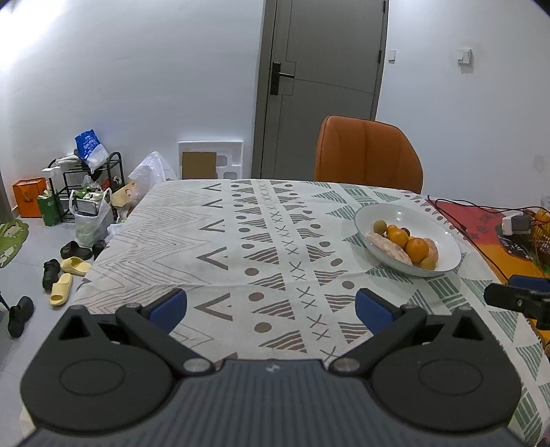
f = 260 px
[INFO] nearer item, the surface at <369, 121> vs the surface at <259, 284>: surface at <259, 284>
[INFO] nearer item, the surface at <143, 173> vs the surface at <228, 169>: surface at <143, 173>
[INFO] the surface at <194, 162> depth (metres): 1.69
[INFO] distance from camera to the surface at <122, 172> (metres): 1.68
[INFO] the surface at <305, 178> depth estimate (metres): 1.90
